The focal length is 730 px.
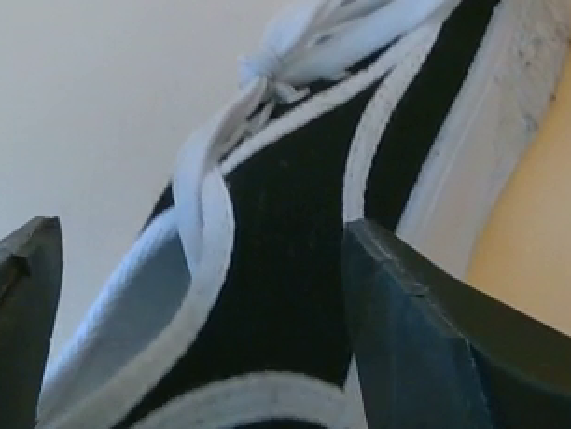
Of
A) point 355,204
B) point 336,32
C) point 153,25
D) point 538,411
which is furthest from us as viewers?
point 153,25

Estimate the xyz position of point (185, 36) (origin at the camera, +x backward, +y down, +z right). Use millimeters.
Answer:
(-241, -60, -34)

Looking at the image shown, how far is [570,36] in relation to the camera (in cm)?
21.9

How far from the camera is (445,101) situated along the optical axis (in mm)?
193

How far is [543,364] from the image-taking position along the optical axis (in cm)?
8.5

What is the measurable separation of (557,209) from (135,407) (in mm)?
115

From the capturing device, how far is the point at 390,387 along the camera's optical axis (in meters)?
0.12

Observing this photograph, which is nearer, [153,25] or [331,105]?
[331,105]

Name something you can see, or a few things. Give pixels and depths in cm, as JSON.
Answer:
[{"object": "black shoe", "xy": [314, 161], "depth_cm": 17.6}]

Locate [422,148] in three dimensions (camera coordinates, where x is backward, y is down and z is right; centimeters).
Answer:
(-18.9, -1.7, 3.5)

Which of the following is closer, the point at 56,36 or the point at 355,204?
the point at 355,204

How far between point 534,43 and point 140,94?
0.12m

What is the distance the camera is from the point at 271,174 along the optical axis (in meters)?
0.17

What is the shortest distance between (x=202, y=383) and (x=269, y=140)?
58 millimetres

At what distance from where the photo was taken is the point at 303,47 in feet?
0.65

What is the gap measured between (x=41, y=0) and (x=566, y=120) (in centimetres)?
15.4

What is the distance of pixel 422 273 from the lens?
12.0cm

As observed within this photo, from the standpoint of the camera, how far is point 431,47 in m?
0.19
